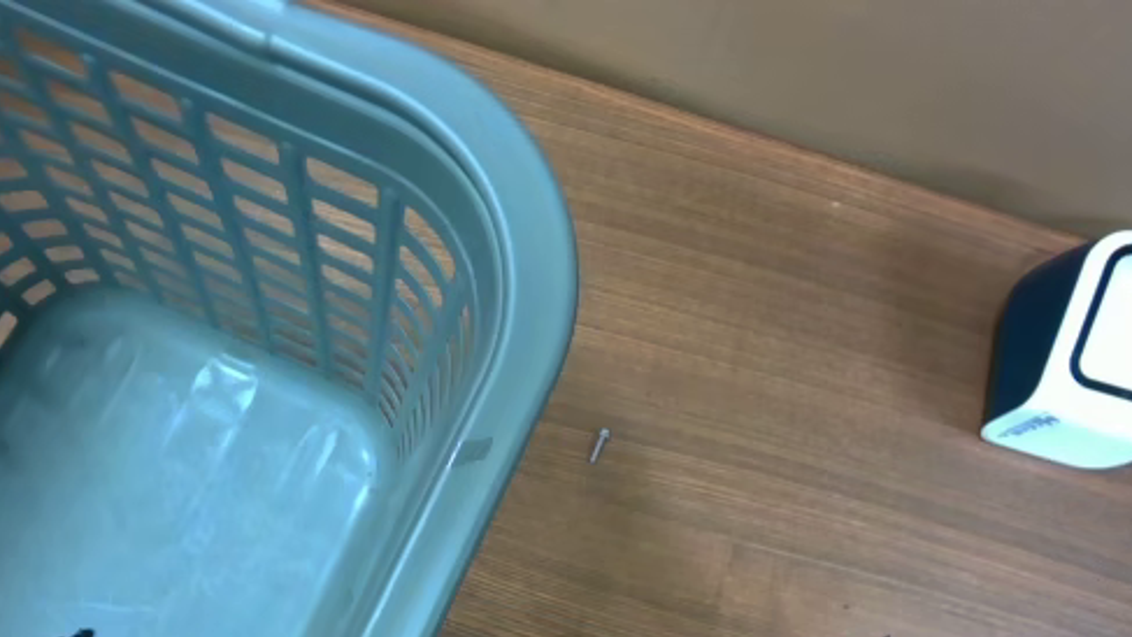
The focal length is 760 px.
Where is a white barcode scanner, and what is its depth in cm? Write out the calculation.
Location: (1093, 396)
Edge pixels: (1082, 465), (1117, 232)
Size in pixels = √((1117 - 1082)² + (465 - 232)²) = 236 px
Real size ≈ 14.1 cm
Depth = focal length · real size / size in pixels = 760 · 14.1 / 236 = 45.4 cm
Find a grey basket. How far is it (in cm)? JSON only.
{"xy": [61, 196], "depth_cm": 34.6}
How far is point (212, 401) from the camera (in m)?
0.430
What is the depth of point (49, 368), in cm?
42.4
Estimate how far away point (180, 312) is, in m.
0.427
